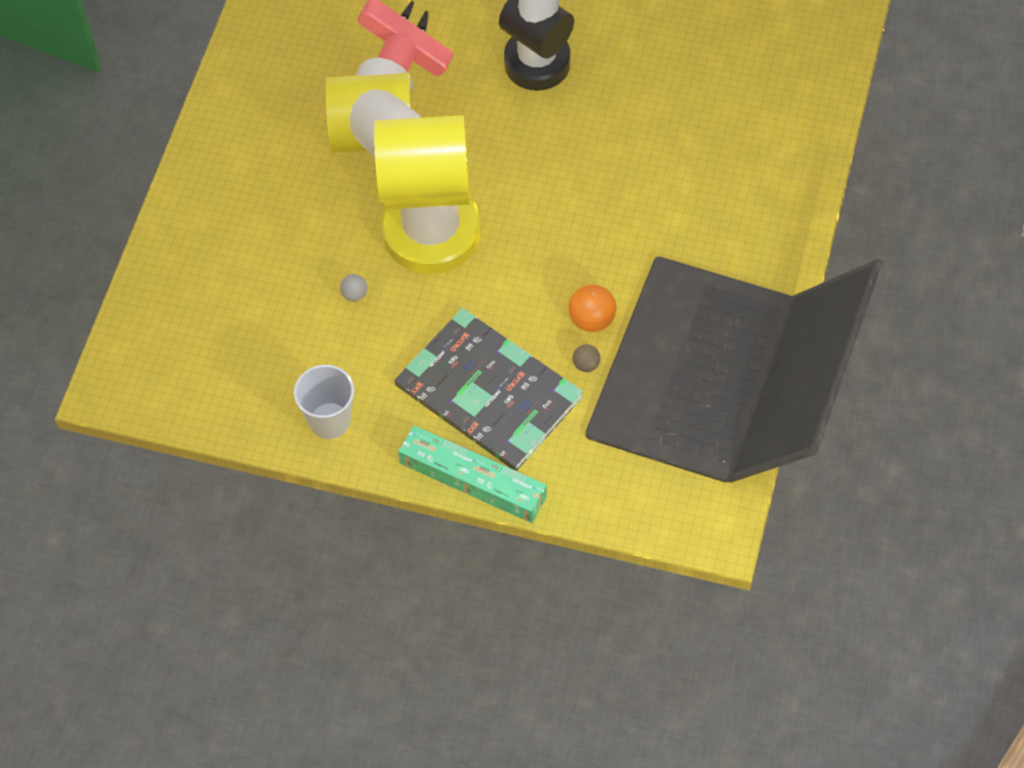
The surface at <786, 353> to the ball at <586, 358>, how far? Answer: about 0.3m
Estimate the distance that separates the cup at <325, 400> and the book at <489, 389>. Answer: about 0.2m
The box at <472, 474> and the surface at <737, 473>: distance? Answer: about 0.4m
